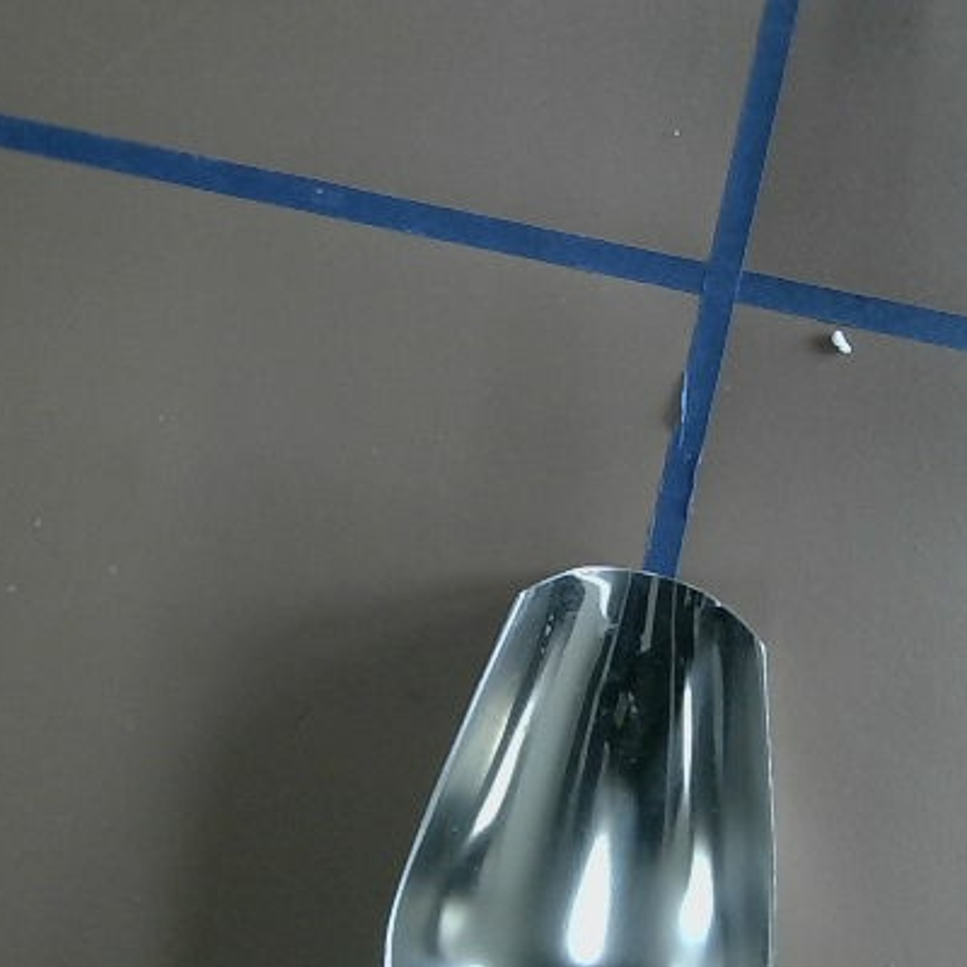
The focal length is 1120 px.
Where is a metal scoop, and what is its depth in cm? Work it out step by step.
Position in the image: (588, 842)
Opposite edges: (421, 825), (772, 825)
Apparent span = 772 - 421 = 351 px
Actual span ≈ 9.5 cm
Depth = focal length · actual span / apparent span = 1120 · 9.5 / 351 = 30.3 cm
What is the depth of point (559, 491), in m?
0.33
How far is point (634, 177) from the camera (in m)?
0.34
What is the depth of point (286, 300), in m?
0.33
